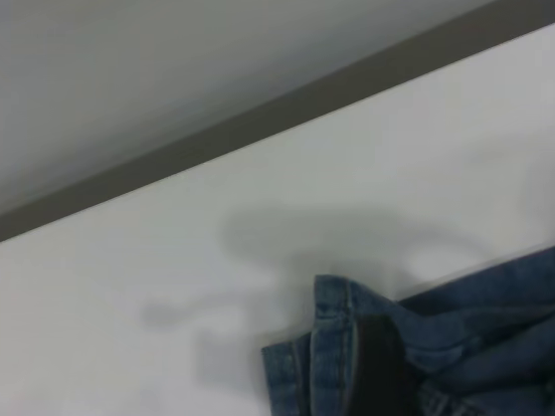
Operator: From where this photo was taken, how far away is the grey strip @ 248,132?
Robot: 41.9 cm.
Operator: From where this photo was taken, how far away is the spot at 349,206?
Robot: 31.4 cm.
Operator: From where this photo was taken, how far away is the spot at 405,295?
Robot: 30.2 cm.
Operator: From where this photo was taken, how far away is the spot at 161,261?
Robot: 31.2 cm.
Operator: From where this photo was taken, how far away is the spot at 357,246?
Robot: 30.8 cm.
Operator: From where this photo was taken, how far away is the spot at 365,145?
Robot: 32.4 cm.
